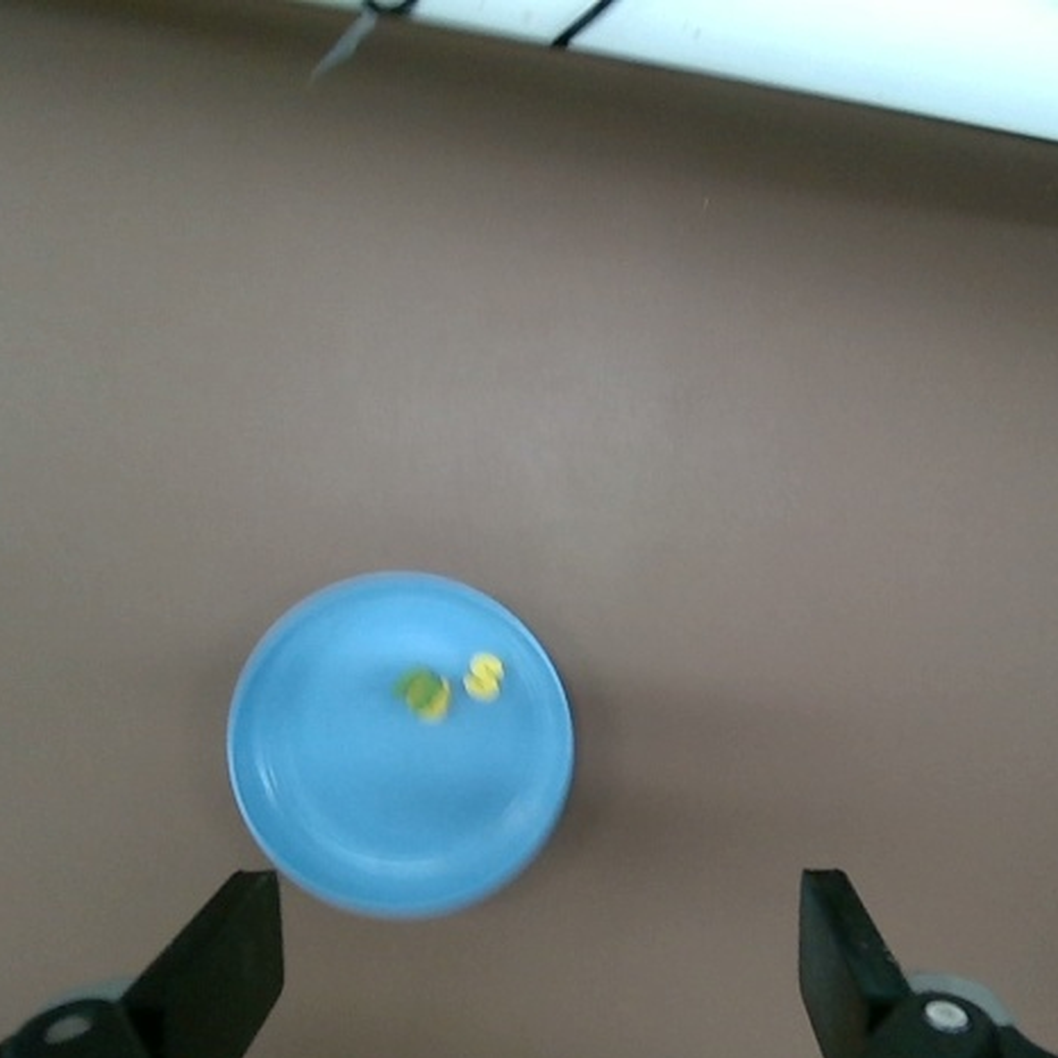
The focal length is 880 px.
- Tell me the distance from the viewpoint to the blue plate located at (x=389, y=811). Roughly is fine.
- 53 cm, roughly.
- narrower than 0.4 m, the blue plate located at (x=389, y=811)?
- yes
